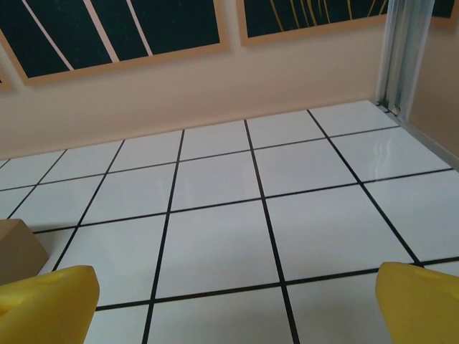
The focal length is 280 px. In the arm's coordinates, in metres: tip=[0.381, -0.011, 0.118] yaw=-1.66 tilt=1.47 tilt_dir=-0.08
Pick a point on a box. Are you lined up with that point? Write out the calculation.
Box: at (23, 254)
Going straight down, the gripper lands: below the picture
Gap right in the picture ≈ -0.197 m
Gap up in the picture ≈ 0.110 m
Picture right, in the arm's axes = (cos(yaw), sin(yaw)) = (cos(-1.66), sin(-1.66)) = (-0.089, -0.996)
Picture up, in the arm's axes = (-sin(yaw), cos(yaw)) = (0.996, -0.089)
Move = gap right * picture right + gap up * picture up = -0.197 * (-0.089, -0.996) + 0.110 * (0.996, -0.089) = (0.127, 0.186) m
Goal = tip + move = (0.381, -0.011) + (0.127, 0.186) = (0.508, 0.175) m
Distance to move = sqrt(0.127^2 + 0.186^2) = 0.225 m
Lined up (within 0.02 m)? 0.225 >= 0.02, so no
